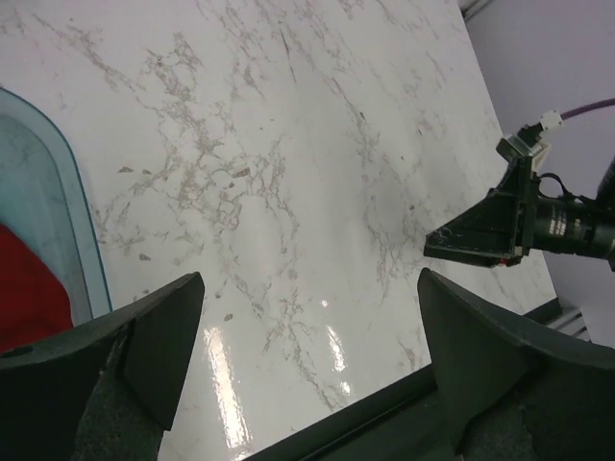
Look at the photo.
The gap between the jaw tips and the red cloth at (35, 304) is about 253 mm.
